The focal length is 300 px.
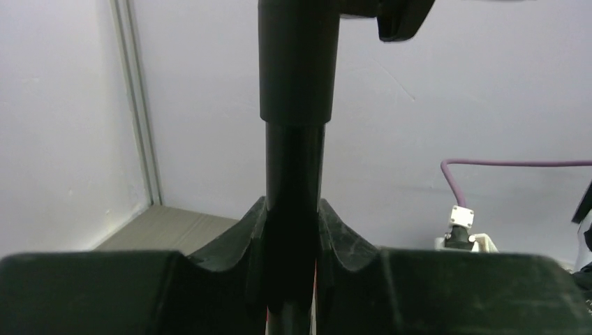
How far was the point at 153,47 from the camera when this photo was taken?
0.634 meters

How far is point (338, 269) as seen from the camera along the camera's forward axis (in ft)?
0.213

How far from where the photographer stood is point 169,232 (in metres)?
0.664

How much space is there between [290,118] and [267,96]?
1.1 centimetres

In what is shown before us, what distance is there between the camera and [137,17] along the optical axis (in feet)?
2.026

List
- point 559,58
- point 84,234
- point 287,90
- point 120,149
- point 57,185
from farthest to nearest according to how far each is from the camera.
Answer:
point 120,149, point 84,234, point 57,185, point 559,58, point 287,90

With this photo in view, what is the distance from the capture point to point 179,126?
691mm

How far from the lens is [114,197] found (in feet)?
2.189

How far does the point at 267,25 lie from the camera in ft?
0.292

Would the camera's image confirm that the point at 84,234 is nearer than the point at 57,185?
No

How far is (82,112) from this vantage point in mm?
569

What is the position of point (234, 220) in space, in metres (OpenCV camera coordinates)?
(-0.144, 0.120, 0.714)

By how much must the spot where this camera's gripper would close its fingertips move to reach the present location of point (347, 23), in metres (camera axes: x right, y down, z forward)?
(0.094, -0.277, 0.382)

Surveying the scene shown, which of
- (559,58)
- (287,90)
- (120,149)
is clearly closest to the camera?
(287,90)

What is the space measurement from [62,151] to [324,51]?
62.5cm

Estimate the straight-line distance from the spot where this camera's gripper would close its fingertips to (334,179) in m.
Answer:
0.506

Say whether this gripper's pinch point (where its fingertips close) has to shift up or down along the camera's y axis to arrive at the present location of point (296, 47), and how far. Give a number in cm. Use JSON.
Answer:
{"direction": "up", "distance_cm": 5.4}

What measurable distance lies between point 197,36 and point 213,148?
0.236 meters

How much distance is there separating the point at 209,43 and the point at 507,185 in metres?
0.644

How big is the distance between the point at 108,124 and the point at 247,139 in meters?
0.292

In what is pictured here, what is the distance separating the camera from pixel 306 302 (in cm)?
12.3

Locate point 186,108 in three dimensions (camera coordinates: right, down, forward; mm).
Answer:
(-244, -136, 669)

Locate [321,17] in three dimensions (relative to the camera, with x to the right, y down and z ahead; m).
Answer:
(0.007, -0.044, 0.086)

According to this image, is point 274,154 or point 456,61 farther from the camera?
point 456,61

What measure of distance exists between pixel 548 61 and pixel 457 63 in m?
0.135

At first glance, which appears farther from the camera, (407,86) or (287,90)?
(407,86)

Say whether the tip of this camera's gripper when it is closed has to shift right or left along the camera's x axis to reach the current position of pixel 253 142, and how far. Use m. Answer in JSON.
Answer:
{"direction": "left", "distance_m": 0.089}
